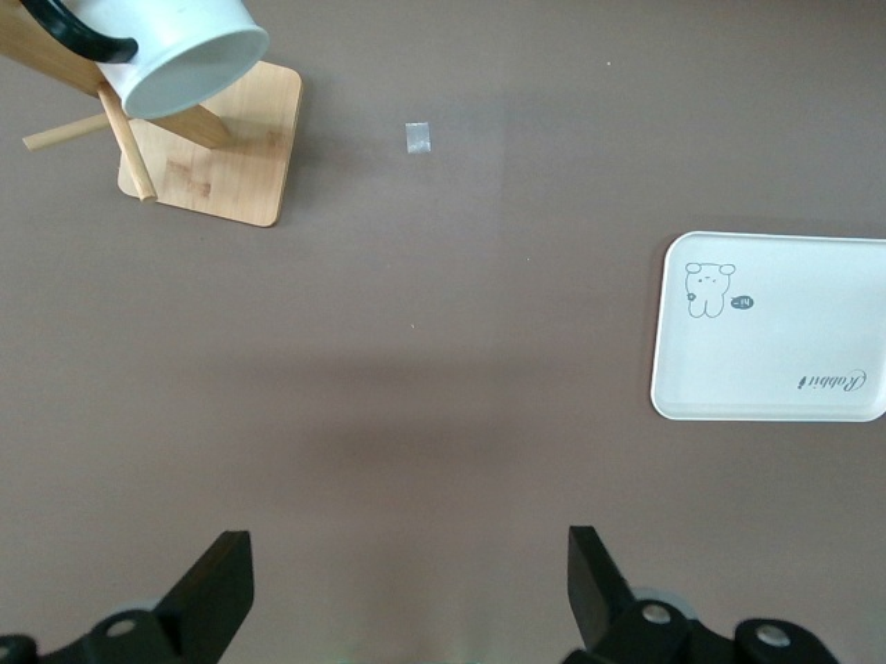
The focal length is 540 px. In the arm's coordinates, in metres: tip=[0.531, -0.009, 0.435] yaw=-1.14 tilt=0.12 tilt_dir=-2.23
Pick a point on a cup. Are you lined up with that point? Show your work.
Cup: at (168, 54)
Going straight down, the gripper lands at: (415, 317)
Error right in the image ≈ -0.122 m
Error up in the image ≈ 0.186 m
Image right, in the arm's axes = (cos(yaw), sin(yaw)) = (cos(-1.14), sin(-1.14)) = (0.418, -0.909)
Image up, in the arm's axes = (-sin(yaw), cos(yaw)) = (0.909, 0.418)
Move = error right · image right + error up · image up = -0.122 · (0.418, -0.909) + 0.186 · (0.909, 0.418) = (0.118, 0.189) m
New position = tip + move = (0.531, -0.009) + (0.118, 0.189) = (0.649, 0.180) m
Length of the move = √(0.118² + 0.189²) = 0.223 m
Lined up (within 0.02 m)? 0.223 ≥ 0.02, so no
